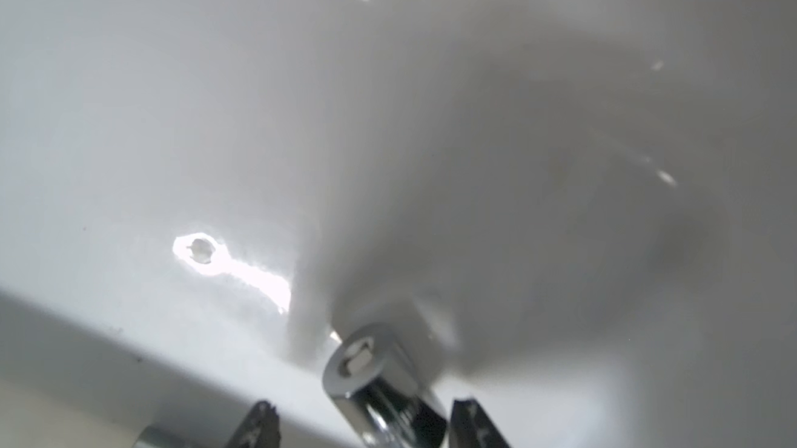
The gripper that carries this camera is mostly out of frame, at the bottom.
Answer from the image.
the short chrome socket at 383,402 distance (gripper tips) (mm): 9
